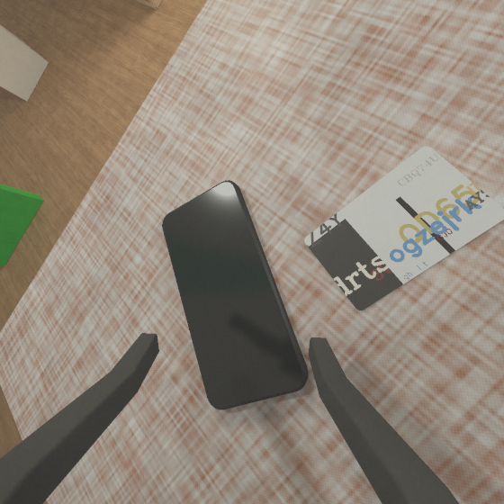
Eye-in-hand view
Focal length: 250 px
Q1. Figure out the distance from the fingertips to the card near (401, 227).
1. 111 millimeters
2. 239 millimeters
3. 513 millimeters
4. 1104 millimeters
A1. 1

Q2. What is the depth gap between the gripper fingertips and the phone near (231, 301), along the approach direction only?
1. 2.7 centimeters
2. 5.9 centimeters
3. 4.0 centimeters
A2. 3

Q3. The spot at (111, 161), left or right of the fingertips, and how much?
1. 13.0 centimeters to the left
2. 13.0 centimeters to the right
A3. 1

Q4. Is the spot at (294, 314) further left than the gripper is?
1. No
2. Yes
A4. 1

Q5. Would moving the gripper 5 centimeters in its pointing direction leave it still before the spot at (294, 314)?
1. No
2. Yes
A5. 1

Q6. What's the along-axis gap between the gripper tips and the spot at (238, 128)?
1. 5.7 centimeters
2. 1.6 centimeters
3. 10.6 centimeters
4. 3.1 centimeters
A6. 3

